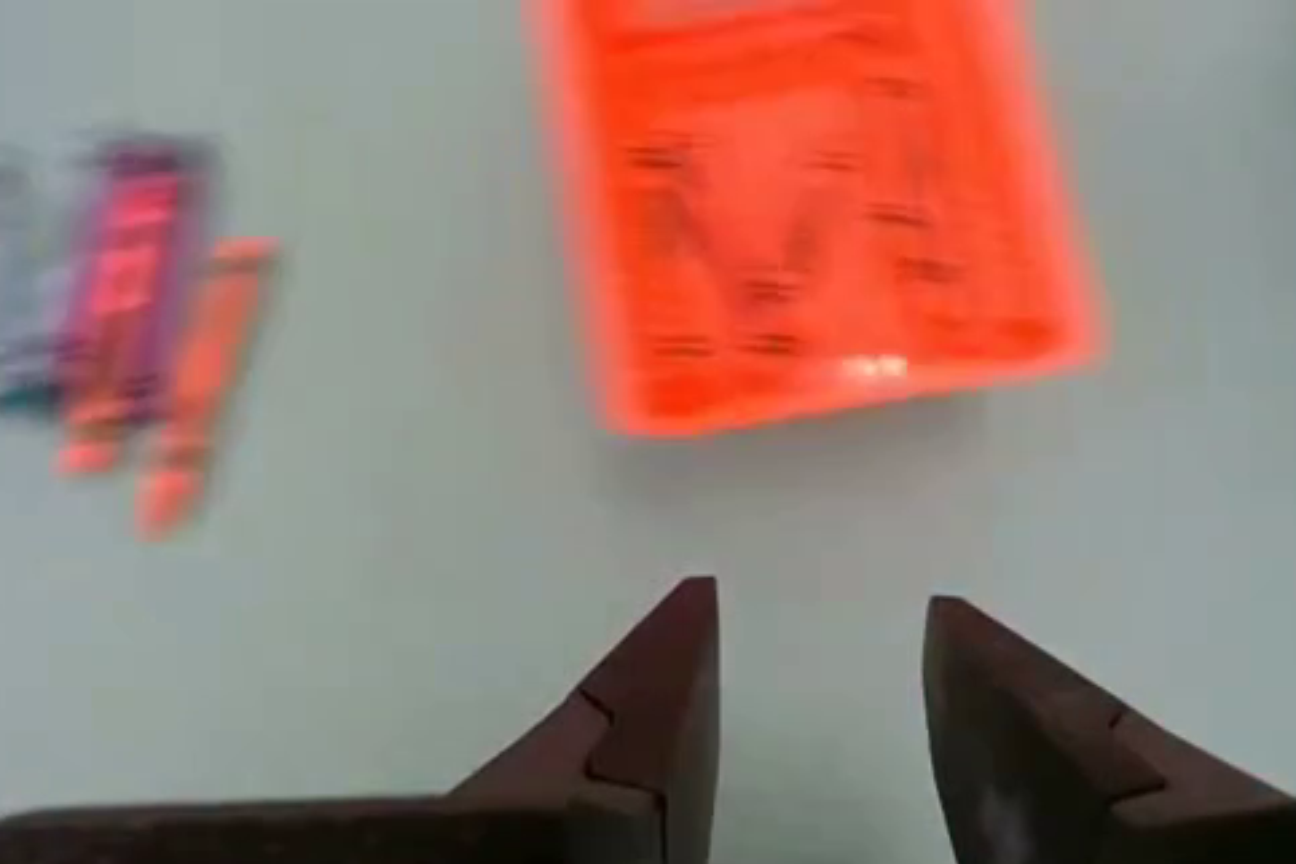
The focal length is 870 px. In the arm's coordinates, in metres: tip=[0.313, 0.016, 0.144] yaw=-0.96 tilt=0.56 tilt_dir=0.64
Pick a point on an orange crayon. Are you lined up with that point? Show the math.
Orange crayon: at (232, 291)
Where the gripper would land: (797, 648)
Gap right in the picture ≈ -0.164 m
Gap up in the picture ≈ 0.102 m
Picture right, in the arm's axes = (cos(yaw), sin(yaw)) = (cos(-0.96), sin(-0.96)) = (0.574, -0.819)
Picture up, in the arm's axes = (-sin(yaw), cos(yaw)) = (0.819, 0.574)
Move = gap right × picture right + gap up × picture up = -0.164 × (0.574, -0.819) + 0.102 × (0.819, 0.574) = (-0.011, 0.193) m
Target = tip + move = (0.313, 0.016) + (-0.011, 0.193) = (0.302, 0.209) m
Length of the move = √((-0.011)² + 0.193²) = 0.193 m
Lined up (within 0.02 m)? 0.193 ≥ 0.02, so no
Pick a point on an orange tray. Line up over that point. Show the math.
Orange tray: at (827, 237)
Where the gripper would land: (797, 648)
Gap right in the picture ≈ 0.009 m
Gap up in the picture ≈ 0.114 m
Picture right, in the arm's axes = (cos(yaw), sin(yaw)) = (cos(-0.96), sin(-0.96)) = (0.574, -0.819)
Picture up, in the arm's axes = (-sin(yaw), cos(yaw)) = (0.819, 0.574)
Move = gap right × picture right + gap up × picture up = 0.009 × (0.574, -0.819) + 0.114 × (0.819, 0.574) = (0.099, 0.058) m
Target = tip + move = (0.313, 0.016) + (0.099, 0.058) = (0.412, 0.074) m
Length of the move = √(0.099² + 0.058²) = 0.115 m
Lined up to begin with (within 0.02 m)? 0.115 ≥ 0.02, so no
